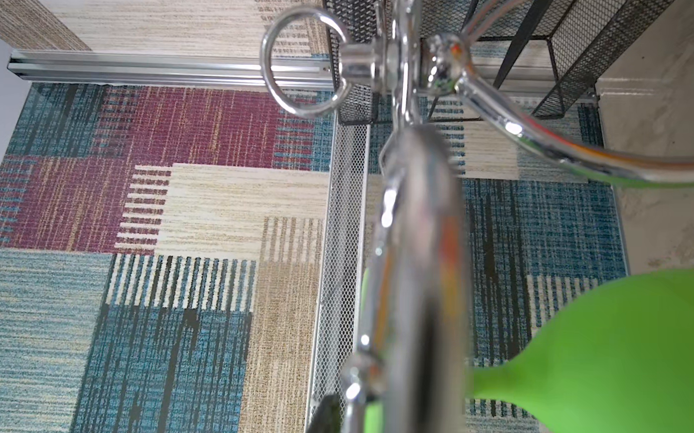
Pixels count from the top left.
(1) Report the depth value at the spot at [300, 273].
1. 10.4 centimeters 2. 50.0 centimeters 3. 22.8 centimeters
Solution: 2. 50.0 centimeters
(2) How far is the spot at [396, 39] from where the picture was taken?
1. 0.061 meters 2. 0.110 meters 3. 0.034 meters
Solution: 2. 0.110 meters
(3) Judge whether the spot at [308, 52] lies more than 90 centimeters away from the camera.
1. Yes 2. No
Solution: 2. No
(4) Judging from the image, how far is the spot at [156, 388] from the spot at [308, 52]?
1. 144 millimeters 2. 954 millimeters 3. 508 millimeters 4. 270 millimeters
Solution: 3. 508 millimeters
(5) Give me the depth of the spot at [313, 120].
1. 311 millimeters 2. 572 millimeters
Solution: 2. 572 millimeters
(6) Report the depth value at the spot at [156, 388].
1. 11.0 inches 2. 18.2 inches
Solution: 2. 18.2 inches
